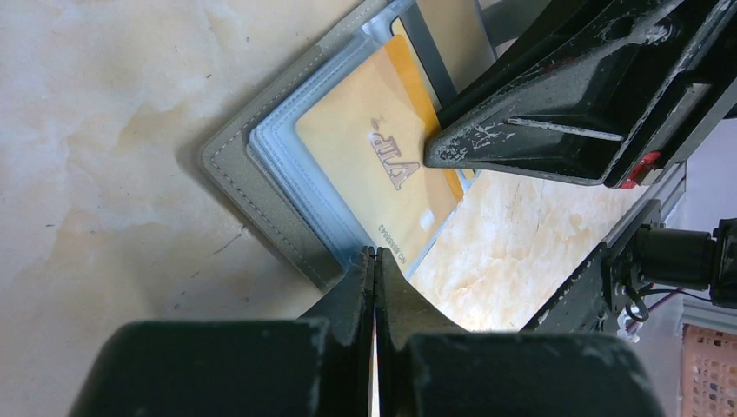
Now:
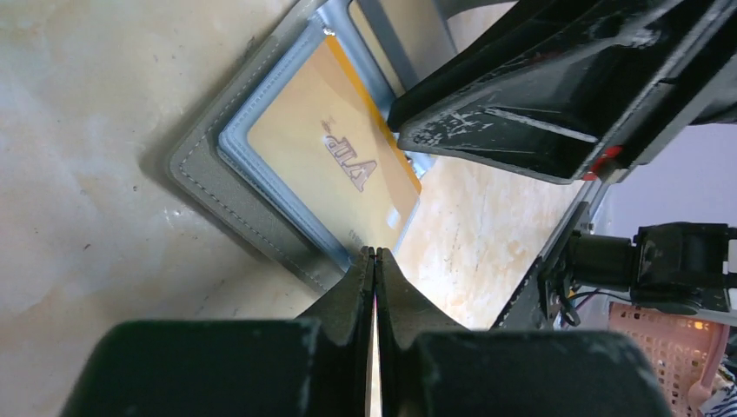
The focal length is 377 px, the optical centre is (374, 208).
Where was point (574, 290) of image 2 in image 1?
[646, 287]
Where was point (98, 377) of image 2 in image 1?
on the gripper
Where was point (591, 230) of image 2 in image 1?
[663, 228]
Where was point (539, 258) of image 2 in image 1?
[603, 243]
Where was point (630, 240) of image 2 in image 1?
[709, 234]
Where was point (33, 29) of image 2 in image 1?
out of view
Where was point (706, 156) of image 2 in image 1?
out of view
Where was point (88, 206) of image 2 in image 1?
[213, 42]
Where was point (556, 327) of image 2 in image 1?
[621, 323]
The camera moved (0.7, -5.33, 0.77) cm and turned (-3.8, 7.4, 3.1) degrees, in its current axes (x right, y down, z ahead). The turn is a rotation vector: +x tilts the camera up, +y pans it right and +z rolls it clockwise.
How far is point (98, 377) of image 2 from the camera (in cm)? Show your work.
Match in image 1: it moves with the camera, so can't triangulate
Estimated depth ≈ 3.0 cm
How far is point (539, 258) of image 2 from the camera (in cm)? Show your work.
Match in image 1: (603, 243)
Lens distortion: small
With the camera's turn undone = (603, 243) rotated by (3.8, -7.4, -3.1) degrees = (541, 206)
Parallax in y = 206 - 258 = -52 px
Pixels from centre = 206 - 208 = -2 px
Depth = (focal length · move down - pixels from centre · move ahead) / parallax = (377 · (-5.33) - (-2) · 0.77) / (-52) = (-2009.41 - (-1.54)) / (-52) = -2007.87 / (-52) = 38.6 cm
